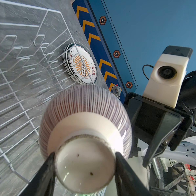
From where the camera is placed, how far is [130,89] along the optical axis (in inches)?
29.12

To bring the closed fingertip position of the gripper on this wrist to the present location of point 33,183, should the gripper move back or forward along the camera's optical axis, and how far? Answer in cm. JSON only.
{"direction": "back", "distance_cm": 3.5}

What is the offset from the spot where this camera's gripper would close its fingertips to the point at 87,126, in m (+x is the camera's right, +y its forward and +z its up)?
(0.003, 0.000, 0.026)

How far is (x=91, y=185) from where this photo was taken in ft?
0.309

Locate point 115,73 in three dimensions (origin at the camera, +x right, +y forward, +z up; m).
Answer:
(0.108, 0.737, 0.150)

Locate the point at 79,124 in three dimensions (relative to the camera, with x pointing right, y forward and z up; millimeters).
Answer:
(-17, 94, -22)

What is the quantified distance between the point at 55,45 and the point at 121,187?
18.69 inches

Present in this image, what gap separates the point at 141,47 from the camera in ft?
2.052

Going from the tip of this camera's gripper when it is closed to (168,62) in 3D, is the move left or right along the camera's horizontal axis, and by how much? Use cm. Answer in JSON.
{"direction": "right", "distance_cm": 9.9}

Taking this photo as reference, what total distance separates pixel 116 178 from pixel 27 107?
0.963ft

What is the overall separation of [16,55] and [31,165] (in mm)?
290

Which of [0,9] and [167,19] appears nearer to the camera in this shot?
[0,9]

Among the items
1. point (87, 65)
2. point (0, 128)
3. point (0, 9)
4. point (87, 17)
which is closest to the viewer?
point (0, 128)

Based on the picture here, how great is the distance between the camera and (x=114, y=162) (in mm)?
91

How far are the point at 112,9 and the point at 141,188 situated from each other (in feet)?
2.410

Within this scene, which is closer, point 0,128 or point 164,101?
point 164,101

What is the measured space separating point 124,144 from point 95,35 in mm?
709

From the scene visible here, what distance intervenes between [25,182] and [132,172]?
0.992ft

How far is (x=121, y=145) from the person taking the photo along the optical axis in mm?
109

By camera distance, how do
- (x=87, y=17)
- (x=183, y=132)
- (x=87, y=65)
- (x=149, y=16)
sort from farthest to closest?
1. (x=87, y=17)
2. (x=149, y=16)
3. (x=87, y=65)
4. (x=183, y=132)

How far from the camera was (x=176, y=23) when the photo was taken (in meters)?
0.538

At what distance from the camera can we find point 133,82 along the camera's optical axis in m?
0.713

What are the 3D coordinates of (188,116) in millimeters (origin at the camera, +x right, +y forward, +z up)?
(132, 180, -25)

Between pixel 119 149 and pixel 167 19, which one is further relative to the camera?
pixel 167 19

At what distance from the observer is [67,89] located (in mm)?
111

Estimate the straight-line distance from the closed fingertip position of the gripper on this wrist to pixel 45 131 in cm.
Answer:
4.5

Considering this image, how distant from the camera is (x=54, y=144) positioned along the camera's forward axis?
0.095 meters
